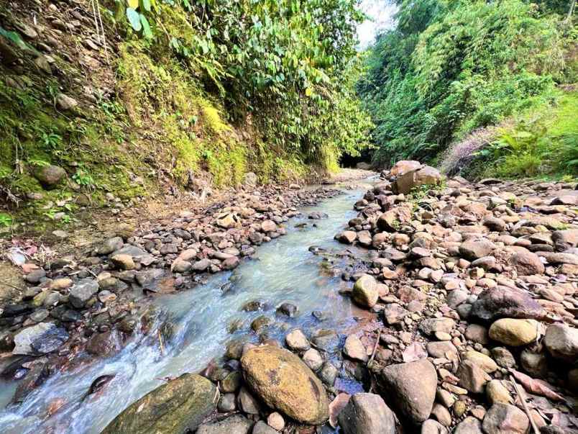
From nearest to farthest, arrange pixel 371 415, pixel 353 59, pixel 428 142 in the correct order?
pixel 371 415 < pixel 353 59 < pixel 428 142

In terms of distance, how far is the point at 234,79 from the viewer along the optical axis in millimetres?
5660

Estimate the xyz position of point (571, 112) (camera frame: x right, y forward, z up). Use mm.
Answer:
(6148, 4918, 2271)

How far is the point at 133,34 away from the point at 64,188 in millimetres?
3063

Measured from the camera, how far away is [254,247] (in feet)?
11.2

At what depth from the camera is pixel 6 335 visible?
176cm

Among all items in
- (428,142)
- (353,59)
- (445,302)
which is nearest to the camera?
(445,302)

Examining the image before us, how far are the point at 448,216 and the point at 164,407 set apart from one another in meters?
3.65

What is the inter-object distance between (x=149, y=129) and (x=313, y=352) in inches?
168

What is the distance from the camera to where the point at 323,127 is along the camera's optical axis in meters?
8.47

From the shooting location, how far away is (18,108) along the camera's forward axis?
256 cm

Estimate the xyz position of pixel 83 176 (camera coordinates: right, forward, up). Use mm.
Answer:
(-2695, 2953, 527)

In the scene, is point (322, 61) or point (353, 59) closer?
point (322, 61)

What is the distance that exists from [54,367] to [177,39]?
5348 mm

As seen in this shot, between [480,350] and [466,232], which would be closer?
[480,350]

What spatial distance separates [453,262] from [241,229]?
2.89 meters

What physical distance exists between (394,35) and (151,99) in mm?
22409

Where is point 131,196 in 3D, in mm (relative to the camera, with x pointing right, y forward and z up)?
(-2441, 3508, 324)

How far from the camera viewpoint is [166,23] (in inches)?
171

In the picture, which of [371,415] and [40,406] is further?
[40,406]

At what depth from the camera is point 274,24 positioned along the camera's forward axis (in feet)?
11.8

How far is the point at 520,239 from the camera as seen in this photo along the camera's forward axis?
7.23 feet

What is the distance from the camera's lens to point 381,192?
5.41 meters
